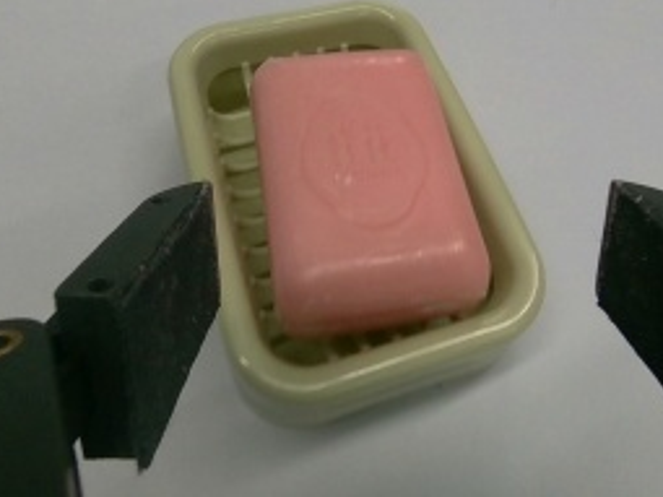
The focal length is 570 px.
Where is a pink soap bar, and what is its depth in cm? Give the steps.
Location: (378, 248)
Edge pixels: (266, 202), (460, 176)
Size in the image = √((460 - 266)² + (202 - 176)²) = 196 px
Physical size ≈ 5.1 cm
Distance from the camera = focal length × physical size / size in the image = 570 × 5.1 / 196 = 14.8 cm
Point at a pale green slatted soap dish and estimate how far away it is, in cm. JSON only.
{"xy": [308, 381], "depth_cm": 13.1}
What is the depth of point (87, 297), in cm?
6.6
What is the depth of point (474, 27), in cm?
23.5
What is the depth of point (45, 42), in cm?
21.6
